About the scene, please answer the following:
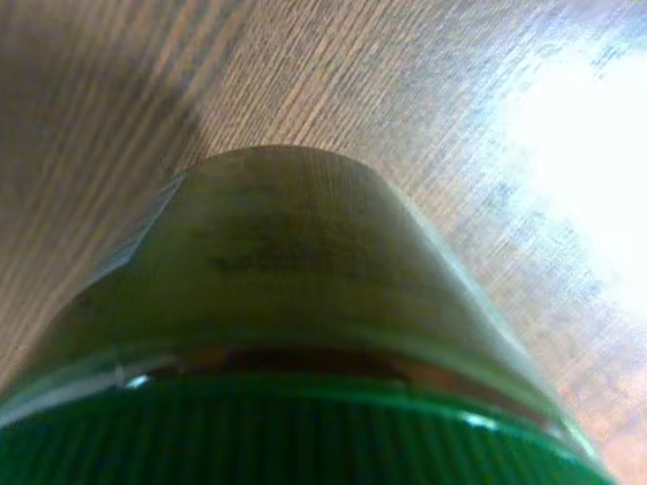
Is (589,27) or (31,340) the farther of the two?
(31,340)

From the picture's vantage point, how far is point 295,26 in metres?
0.14

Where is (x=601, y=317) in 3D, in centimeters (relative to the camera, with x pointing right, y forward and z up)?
(11.6, 19.4, -3.1)

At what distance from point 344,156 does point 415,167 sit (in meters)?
0.03

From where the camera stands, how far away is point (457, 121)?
153 mm

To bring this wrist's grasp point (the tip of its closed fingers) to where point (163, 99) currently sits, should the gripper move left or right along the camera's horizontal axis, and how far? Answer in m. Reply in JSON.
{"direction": "left", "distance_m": 0.044}

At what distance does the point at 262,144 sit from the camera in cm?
15.1

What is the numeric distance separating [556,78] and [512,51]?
18 mm

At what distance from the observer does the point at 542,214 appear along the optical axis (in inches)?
6.73

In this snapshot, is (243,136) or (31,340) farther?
(31,340)

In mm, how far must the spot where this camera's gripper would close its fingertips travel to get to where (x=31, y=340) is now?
144

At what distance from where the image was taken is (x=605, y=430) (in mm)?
224

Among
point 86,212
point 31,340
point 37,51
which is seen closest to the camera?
point 37,51

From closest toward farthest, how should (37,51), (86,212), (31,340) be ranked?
(37,51) < (86,212) < (31,340)

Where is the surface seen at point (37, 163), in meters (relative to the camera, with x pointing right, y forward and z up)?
(-0.102, 0.147, 0.028)

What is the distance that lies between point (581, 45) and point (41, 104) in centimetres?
17.8

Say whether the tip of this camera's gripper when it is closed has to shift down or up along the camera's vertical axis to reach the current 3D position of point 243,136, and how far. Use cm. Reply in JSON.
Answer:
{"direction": "up", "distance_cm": 7.1}

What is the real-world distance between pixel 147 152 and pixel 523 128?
0.428 feet

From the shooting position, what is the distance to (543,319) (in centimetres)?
19.2

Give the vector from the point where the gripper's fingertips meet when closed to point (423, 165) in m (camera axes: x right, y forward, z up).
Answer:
(0.044, 0.064, 0.062)

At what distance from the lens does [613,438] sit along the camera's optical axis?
0.742 feet

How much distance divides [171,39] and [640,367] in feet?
0.77

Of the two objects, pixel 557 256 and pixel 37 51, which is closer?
pixel 37 51

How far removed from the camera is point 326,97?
0.15 metres

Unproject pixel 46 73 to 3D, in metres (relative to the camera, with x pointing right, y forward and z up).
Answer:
(-0.091, 0.135, 0.056)

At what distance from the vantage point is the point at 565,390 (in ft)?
0.69

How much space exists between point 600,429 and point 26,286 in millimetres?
270
